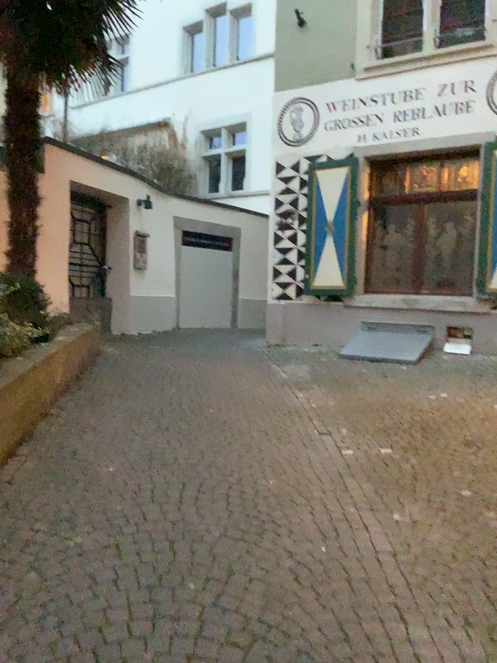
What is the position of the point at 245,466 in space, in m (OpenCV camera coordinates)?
(-0.01, 0.87, 3.36)

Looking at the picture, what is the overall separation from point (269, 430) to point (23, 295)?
7.61 ft

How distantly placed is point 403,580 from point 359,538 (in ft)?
1.15

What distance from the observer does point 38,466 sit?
3.10 metres

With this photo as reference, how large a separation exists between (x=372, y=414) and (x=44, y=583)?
3.23 meters

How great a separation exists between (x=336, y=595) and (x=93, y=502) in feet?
4.14

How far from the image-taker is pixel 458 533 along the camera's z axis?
2.65 metres

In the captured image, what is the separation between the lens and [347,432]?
420cm

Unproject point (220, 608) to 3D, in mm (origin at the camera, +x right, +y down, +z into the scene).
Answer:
(-98, 1018, 1966)

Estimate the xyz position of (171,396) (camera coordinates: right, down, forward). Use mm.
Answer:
(-689, 648, 4938)

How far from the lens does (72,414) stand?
4.13 m

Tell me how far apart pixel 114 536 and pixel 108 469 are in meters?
0.79

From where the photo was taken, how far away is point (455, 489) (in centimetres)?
316

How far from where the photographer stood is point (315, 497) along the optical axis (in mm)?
3008

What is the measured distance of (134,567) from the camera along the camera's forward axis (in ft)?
7.13

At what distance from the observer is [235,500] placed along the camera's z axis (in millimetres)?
2877

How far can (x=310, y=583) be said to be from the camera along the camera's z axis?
2193 mm
